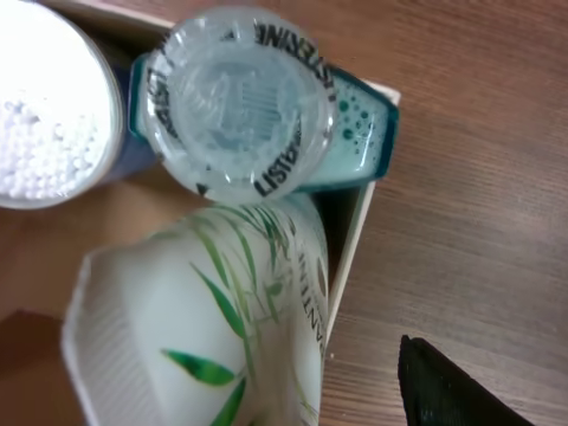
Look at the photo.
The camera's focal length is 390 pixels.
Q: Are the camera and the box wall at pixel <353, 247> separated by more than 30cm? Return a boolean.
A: False
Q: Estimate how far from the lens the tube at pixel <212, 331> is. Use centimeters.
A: 6.0cm, roughly.
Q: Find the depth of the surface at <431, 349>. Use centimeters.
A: It's about 8.0cm away.
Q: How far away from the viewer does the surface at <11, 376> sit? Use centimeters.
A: Somewhere near 20.9cm.
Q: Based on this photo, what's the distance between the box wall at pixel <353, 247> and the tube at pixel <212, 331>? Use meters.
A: Roughly 0.091m.
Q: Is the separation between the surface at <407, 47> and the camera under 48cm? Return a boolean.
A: True
